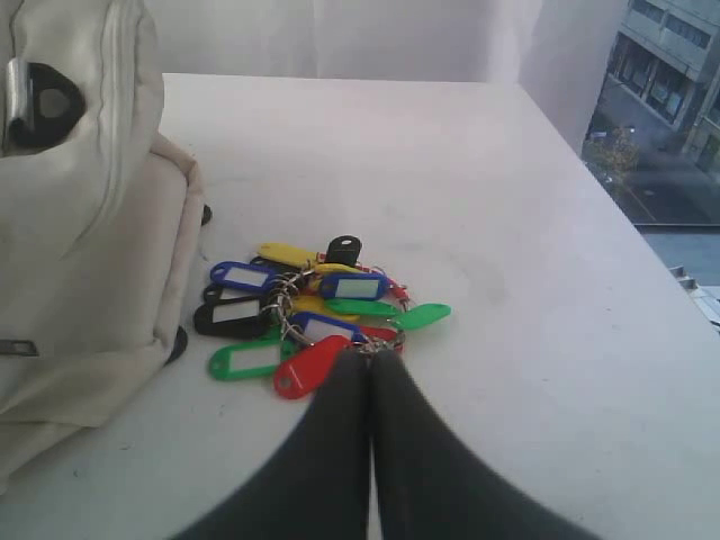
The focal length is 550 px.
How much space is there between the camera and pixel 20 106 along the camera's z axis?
9.37 inches

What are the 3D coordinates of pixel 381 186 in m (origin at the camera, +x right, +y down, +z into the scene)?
(0.020, -0.057, 0.509)

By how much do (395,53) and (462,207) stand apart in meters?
0.39

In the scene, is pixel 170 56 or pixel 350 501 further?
pixel 170 56

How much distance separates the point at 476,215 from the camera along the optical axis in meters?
0.47

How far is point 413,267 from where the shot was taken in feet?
1.35

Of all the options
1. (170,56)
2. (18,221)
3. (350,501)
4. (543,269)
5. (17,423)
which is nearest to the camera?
(350,501)

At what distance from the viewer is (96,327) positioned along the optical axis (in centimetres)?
28.7

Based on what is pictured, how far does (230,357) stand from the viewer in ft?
1.07

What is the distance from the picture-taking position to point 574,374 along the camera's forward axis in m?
0.33

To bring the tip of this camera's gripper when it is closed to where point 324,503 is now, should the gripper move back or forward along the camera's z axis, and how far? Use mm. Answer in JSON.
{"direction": "back", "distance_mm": 54}

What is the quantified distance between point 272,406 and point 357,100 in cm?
46.1

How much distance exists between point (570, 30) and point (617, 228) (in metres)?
0.44

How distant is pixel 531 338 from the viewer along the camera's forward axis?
14.00 inches

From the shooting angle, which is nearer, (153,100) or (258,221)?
(153,100)

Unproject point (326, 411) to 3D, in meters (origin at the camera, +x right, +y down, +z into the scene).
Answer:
(-0.005, 0.026, 0.090)

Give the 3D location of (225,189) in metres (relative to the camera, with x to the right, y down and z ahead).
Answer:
(-0.120, -0.052, 0.494)

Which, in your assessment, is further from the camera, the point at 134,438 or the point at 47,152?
the point at 134,438

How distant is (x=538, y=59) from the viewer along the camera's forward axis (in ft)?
2.63

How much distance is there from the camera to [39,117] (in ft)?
0.79

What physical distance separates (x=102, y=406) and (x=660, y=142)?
270.9 cm

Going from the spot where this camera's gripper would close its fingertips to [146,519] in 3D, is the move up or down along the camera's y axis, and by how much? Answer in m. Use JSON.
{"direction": "down", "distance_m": 0.089}

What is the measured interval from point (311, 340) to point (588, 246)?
24.4 cm

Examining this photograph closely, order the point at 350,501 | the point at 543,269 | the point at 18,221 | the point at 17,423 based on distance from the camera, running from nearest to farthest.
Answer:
the point at 350,501, the point at 18,221, the point at 17,423, the point at 543,269

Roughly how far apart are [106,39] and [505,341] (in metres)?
0.28

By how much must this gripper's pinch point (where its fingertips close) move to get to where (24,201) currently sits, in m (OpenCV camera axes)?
(-0.120, -0.050, 0.078)

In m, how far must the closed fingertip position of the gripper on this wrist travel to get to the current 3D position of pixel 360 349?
0.21
